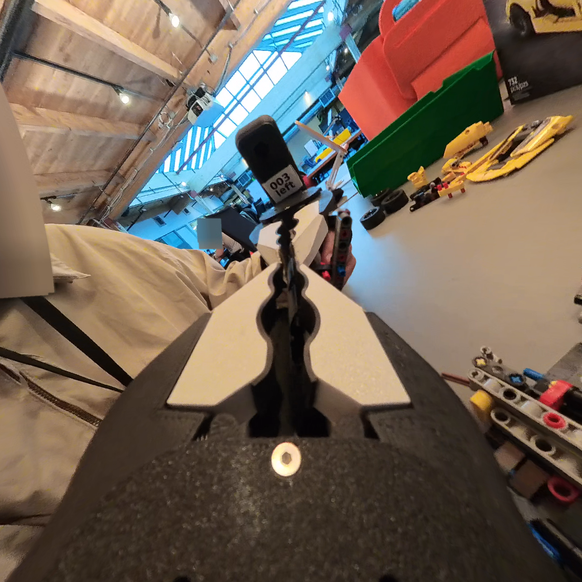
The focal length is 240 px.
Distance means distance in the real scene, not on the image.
Euclidean distance pixel x=514, y=382 to pixel x=128, y=101	5.3 m.
true distance pixel x=99, y=376 to pixel x=232, y=9	5.1 m.
depth of pixel x=232, y=9	3.4 m.
pixel x=166, y=55 z distance from camera	3.6 m.
lens-to-pixel x=128, y=101 distance	3.7 m.
pixel x=83, y=85 distance from viewpoint	3.1 m.
